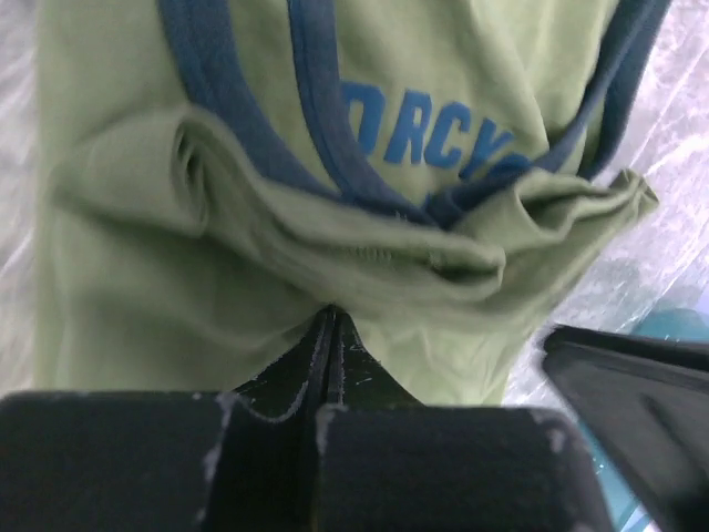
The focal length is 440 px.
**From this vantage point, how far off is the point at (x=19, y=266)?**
11.4 cm.

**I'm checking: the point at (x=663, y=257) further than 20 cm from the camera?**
Yep.

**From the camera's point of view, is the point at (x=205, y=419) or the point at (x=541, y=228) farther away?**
The point at (x=541, y=228).

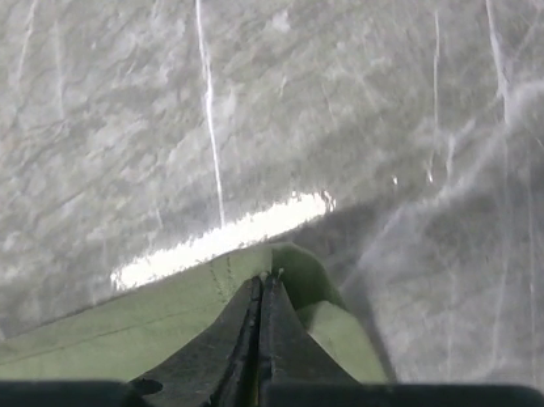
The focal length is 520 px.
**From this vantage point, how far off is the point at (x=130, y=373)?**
24.1 cm.

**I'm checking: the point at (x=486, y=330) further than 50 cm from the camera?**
Nope.

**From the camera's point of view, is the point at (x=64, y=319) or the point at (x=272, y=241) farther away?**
The point at (x=64, y=319).

